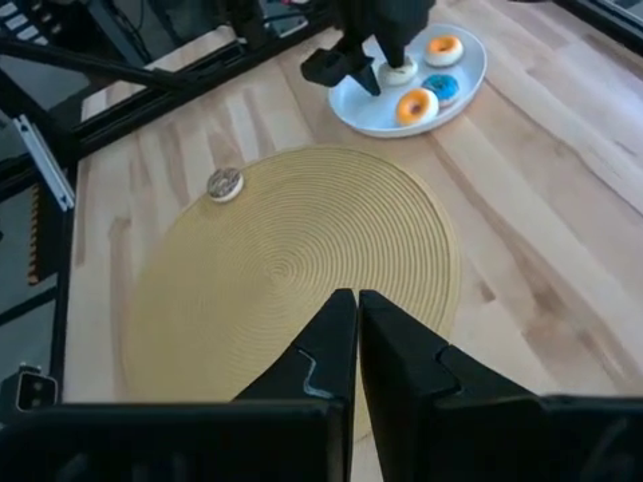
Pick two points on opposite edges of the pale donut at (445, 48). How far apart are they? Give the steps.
Physical size: about 4.5 cm
Opposite edges: (426, 50), (462, 50)
Apparent size = 462 - 426 = 36 px
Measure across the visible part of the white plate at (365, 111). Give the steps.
Physical size: about 18.7 cm
Opposite edges: (352, 126), (482, 46)
Apparent size = sqrt((482 - 352)^2 + (126 - 46)^2) = 153 px
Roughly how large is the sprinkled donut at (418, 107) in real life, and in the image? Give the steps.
Physical size: about 4.6 cm
Opposite edges: (397, 110), (437, 100)
Apparent size = sqrt((437 - 397)^2 + (110 - 100)^2) = 41 px
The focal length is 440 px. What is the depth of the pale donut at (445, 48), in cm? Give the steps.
Depth = focal length * physical size / apparent size = 440 * 4.5 / 36 = 55.0 cm
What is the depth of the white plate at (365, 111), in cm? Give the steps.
Depth = focal length * physical size / apparent size = 440 * 18.7 / 153 = 53.8 cm
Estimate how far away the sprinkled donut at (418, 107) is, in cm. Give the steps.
Depth = focal length * physical size / apparent size = 440 * 4.6 / 41 = 49.4 cm
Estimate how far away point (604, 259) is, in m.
0.36
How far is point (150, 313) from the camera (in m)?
0.49
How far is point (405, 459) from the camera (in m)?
0.07
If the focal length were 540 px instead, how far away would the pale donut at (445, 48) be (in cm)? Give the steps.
Depth = focal length * physical size / apparent size = 540 * 4.5 / 36 = 67.5 cm
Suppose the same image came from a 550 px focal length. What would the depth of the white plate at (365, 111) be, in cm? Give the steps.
Depth = focal length * physical size / apparent size = 550 * 18.7 / 153 = 67.2 cm
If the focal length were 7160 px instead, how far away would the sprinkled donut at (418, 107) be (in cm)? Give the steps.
Depth = focal length * physical size / apparent size = 7160 * 4.6 / 41 = 803.3 cm
